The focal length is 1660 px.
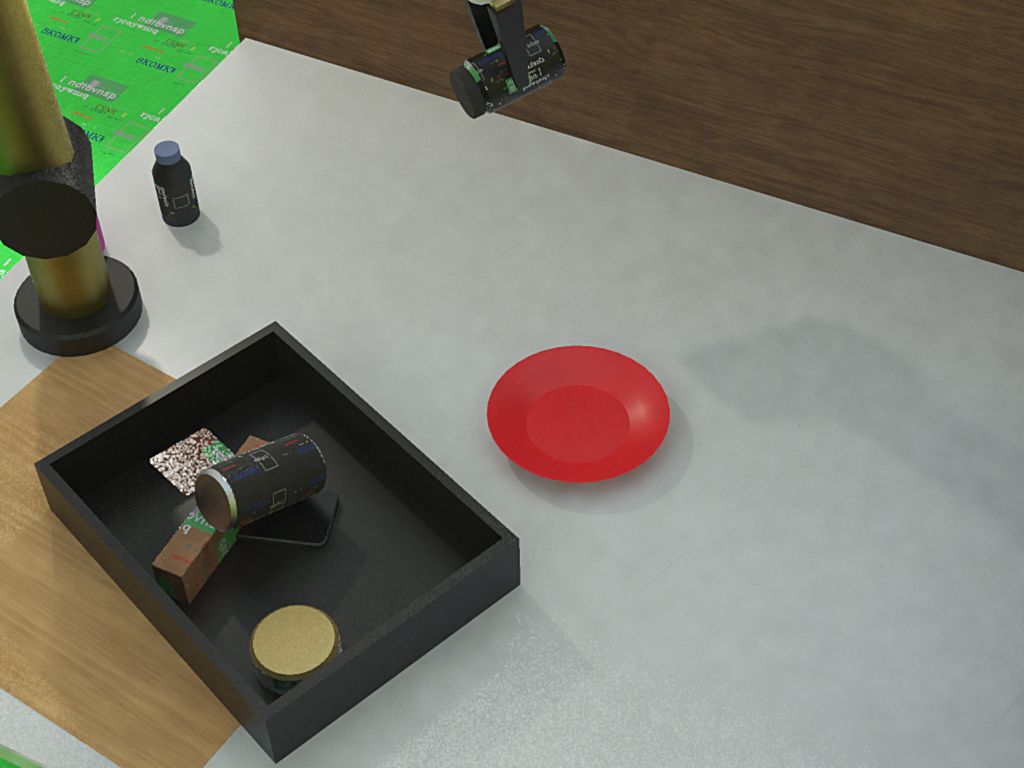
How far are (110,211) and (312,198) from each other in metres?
0.25

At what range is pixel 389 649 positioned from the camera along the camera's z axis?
5.067 feet

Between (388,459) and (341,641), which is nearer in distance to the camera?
(341,641)

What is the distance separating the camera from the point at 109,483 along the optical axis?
5.727 feet

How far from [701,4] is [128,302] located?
0.73 m

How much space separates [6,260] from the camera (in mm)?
2960

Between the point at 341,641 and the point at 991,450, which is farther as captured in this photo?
the point at 991,450

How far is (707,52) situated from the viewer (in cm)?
193.4

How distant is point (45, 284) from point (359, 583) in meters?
0.51

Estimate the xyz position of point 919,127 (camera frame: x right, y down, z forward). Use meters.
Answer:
(0.459, -0.289, 1.868)

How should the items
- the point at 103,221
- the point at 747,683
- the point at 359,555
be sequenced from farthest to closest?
the point at 103,221
the point at 359,555
the point at 747,683

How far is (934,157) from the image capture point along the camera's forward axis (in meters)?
1.89

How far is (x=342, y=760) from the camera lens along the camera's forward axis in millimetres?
1522

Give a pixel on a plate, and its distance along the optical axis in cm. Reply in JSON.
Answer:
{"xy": [578, 414], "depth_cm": 179.8}

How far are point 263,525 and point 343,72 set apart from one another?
2.541 ft

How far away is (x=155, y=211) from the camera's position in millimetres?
2042

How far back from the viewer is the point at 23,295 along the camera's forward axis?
6.217 ft

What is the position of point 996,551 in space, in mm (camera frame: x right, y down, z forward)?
(487, 168, 1668)
